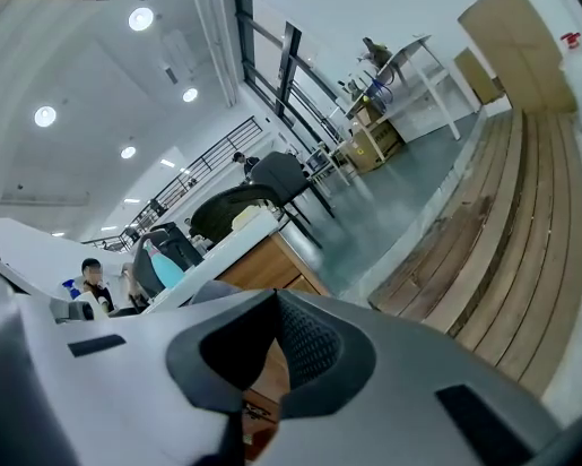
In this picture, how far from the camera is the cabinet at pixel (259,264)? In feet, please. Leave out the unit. 0.7
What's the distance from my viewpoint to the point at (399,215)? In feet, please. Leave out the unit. 2.8
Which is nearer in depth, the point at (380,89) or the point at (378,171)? point at (380,89)
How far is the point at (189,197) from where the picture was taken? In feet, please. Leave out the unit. 16.6
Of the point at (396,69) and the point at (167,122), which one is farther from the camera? point at (167,122)
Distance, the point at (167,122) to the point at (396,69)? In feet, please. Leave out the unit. 20.4
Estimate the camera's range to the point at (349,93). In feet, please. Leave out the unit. 4.7
